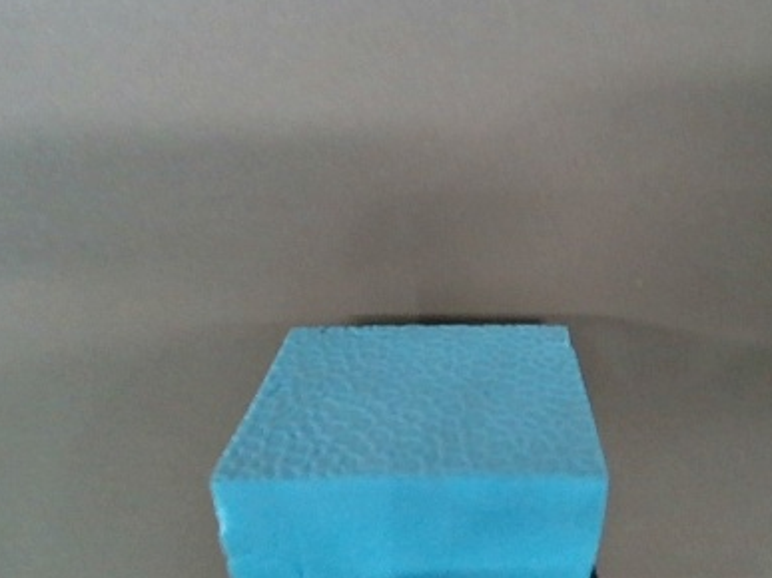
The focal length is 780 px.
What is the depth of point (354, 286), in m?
0.172
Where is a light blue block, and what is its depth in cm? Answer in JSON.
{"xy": [411, 479], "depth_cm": 11.2}
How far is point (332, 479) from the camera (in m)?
0.111
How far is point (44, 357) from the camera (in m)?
0.183
